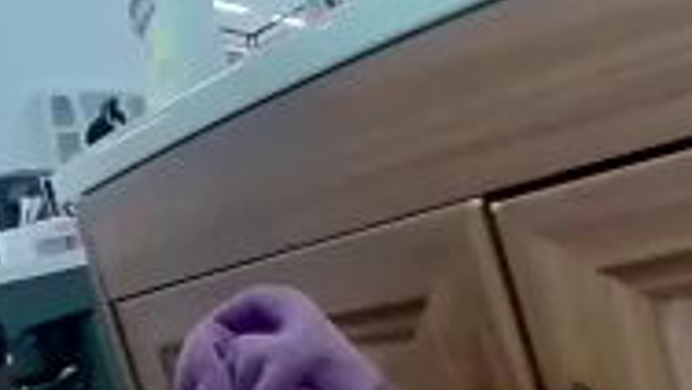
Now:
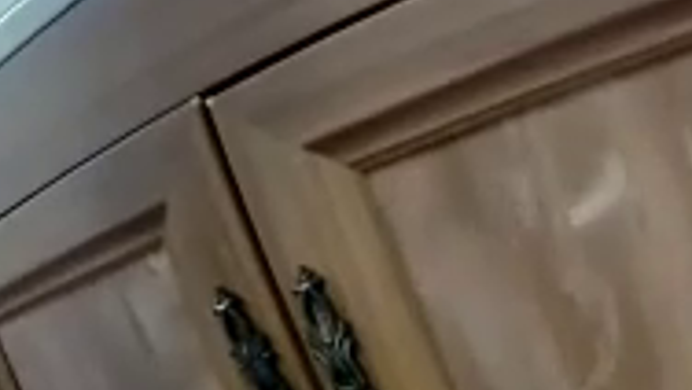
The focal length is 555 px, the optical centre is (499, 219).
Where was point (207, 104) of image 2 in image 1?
[491, 209]
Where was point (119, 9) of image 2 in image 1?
[383, 92]
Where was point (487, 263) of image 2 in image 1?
out of view
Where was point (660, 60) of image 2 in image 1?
out of view
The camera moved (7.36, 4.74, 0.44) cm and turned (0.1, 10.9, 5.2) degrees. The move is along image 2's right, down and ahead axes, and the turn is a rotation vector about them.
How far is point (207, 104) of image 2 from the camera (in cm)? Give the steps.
Same point in image 1: (491, 209)
Lens distortion: too large to triangulate
Estimated depth: about 21.3 cm
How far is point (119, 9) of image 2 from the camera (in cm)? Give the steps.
Same point in image 1: (383, 92)
Lens distortion: too large to triangulate
Estimated depth: about 21.4 cm
